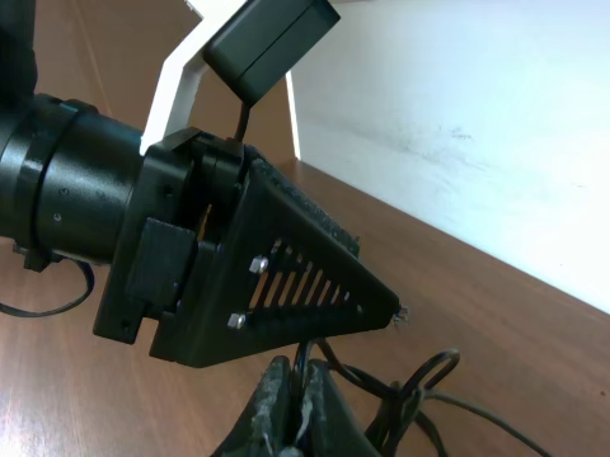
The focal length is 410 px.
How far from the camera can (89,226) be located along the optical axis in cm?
13.7

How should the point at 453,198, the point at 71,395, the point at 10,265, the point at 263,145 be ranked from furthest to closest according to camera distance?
the point at 263,145
the point at 10,265
the point at 453,198
the point at 71,395

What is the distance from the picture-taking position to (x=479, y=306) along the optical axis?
1.764 feet

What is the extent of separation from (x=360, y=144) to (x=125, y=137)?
72.8cm

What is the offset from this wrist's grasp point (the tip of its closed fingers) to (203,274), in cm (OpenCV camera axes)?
(-3.1, -2.0, 3.3)

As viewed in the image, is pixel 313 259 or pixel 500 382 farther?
pixel 500 382

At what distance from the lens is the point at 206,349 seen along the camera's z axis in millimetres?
134

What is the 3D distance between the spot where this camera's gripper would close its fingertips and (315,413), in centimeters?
2.8

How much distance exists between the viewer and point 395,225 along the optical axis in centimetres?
74.1

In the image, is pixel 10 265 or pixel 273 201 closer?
pixel 273 201

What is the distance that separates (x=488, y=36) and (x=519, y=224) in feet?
0.837

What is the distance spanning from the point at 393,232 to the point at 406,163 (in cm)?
13.0

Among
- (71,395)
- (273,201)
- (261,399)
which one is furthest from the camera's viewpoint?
(71,395)

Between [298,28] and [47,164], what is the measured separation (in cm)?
9.4

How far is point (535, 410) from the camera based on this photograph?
1.318 ft

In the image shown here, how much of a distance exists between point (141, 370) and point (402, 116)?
55.9 cm

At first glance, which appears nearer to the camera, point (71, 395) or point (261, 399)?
point (261, 399)

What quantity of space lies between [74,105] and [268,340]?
111mm

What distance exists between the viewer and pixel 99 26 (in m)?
0.749

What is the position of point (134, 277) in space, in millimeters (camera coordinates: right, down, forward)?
(-51, 15, 122)

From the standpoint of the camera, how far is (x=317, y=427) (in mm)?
63

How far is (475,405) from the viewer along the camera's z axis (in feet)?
1.341

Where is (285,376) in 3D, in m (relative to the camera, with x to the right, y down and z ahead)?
(-0.004, 0.029, 0.082)

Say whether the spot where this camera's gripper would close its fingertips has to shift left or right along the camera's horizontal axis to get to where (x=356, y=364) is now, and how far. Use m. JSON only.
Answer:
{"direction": "right", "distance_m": 0.060}

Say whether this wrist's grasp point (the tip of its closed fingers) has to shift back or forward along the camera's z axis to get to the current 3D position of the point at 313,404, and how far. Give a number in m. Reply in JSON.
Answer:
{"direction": "back", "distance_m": 0.025}

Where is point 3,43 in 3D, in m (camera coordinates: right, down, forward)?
(-0.093, -0.057, 0.125)

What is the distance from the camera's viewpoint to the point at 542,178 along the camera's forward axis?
20.79 inches
